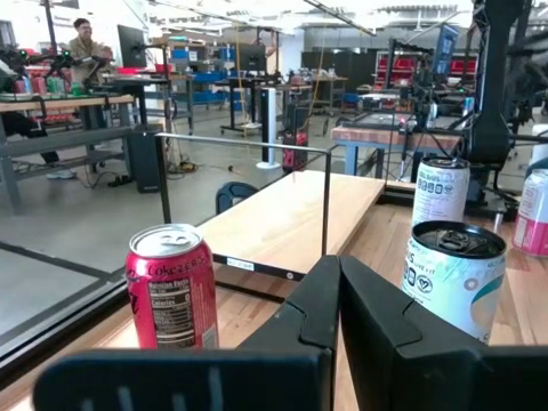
Q: From where this photo was taken, how far away is the spot at x=208, y=63? In cm, please. Round it. Reply in plain English.
A: The spot at x=208, y=63 sits 462 centimeters from the camera.
Q: From where this photo was taken, how far away is the spot at x=30, y=69? In cm, please. Round it. Reply in plain English.
A: The spot at x=30, y=69 sits 317 centimeters from the camera.
Q: From where this photo was taken, how far away is the spot at x=187, y=230? In cm, please. Round it. Reply in plain English.
A: The spot at x=187, y=230 sits 31 centimeters from the camera.
